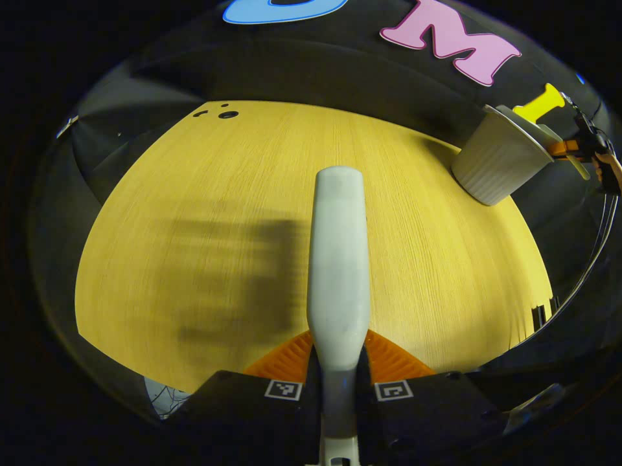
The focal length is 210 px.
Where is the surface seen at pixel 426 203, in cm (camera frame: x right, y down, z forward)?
(21.3, -6.4, 34.1)

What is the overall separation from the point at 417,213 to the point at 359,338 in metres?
0.291

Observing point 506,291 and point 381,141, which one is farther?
point 381,141

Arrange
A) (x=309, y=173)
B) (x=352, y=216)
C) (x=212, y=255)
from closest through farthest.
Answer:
(x=352, y=216)
(x=212, y=255)
(x=309, y=173)

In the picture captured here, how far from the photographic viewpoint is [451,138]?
510 mm

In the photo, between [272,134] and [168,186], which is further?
[272,134]

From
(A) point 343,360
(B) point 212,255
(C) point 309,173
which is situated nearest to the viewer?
(A) point 343,360

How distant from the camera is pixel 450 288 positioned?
0.250 metres

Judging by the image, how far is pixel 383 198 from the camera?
327 mm

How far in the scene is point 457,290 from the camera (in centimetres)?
25.0

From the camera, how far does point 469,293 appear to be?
0.817 ft

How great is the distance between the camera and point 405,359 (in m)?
0.085

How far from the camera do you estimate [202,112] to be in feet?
1.382

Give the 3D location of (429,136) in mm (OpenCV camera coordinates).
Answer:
(378, -371, 534)

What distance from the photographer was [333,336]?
0.099 meters

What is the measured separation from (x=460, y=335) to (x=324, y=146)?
0.451 metres

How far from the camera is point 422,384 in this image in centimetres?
5.6

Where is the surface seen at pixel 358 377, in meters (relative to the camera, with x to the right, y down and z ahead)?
(0.022, 0.088, 0.083)

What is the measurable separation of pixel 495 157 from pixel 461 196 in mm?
142

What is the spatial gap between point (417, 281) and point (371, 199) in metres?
0.164

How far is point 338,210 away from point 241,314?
16.6cm

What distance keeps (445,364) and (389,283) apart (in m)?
0.166

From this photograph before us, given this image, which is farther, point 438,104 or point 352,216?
point 438,104
